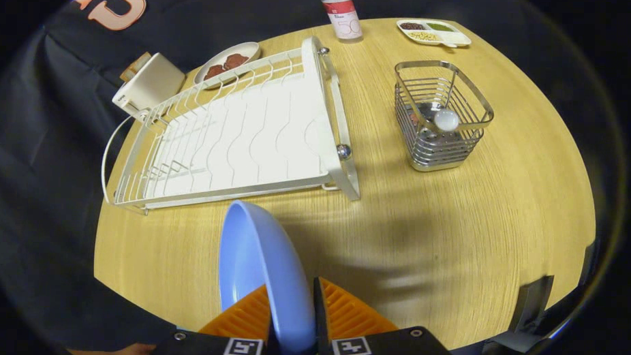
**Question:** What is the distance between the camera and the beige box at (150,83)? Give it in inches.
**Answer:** roughly 15.9 in

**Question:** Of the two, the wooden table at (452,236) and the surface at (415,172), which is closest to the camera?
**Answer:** the wooden table at (452,236)

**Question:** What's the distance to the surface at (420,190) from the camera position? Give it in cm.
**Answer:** roughly 23.7 cm

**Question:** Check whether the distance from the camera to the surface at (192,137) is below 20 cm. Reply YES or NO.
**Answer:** NO

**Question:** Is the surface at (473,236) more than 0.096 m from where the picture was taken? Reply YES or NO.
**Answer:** YES

